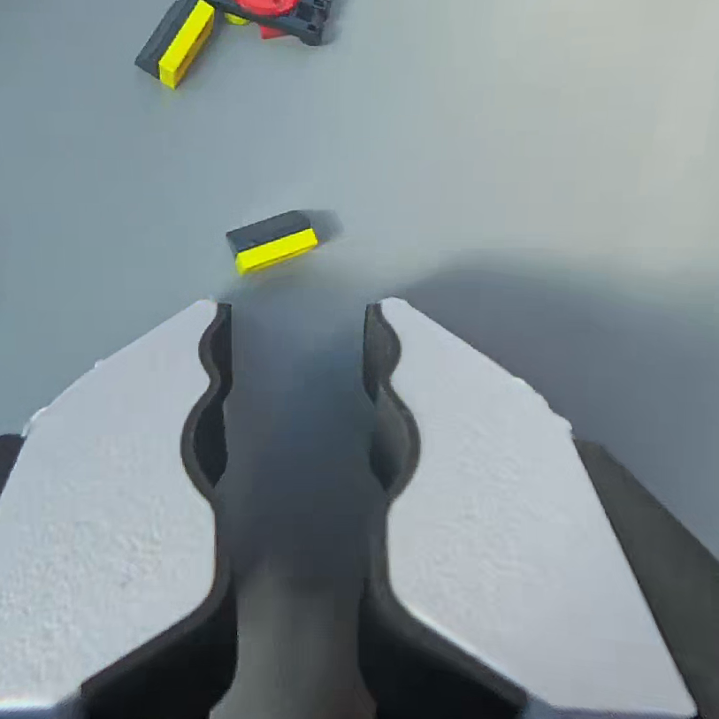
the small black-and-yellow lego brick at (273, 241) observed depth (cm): 14.1
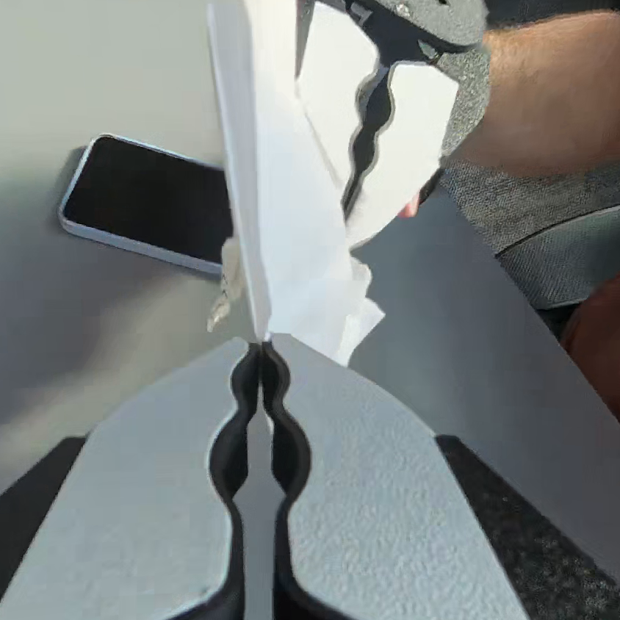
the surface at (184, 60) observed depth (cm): 43.8
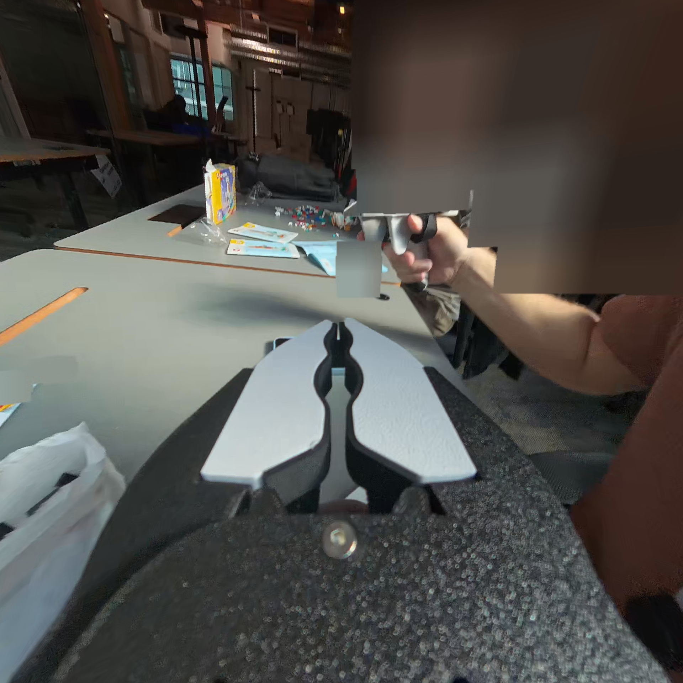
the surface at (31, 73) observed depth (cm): 387.5
